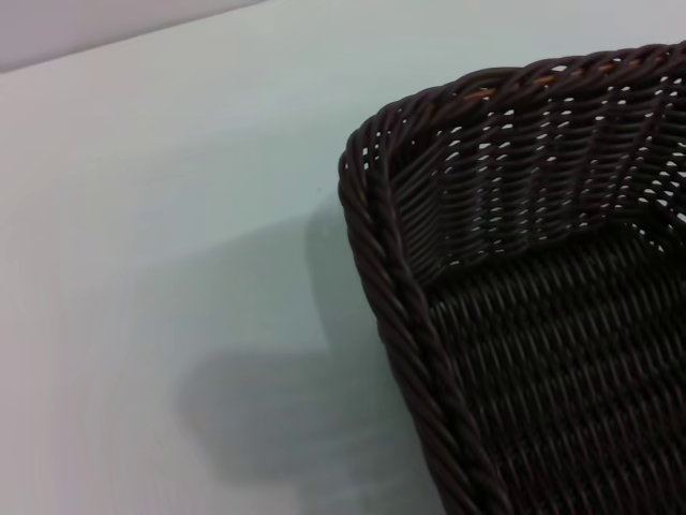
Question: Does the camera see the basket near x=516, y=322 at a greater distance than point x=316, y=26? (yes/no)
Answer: no

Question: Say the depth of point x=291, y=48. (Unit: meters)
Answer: 0.454 meters

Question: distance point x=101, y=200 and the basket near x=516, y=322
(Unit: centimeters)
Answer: 25.8 centimeters

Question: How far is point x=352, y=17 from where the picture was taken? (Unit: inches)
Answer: 18.3 inches

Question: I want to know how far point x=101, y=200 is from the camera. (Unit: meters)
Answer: 0.406 meters

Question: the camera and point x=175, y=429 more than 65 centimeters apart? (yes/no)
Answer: no

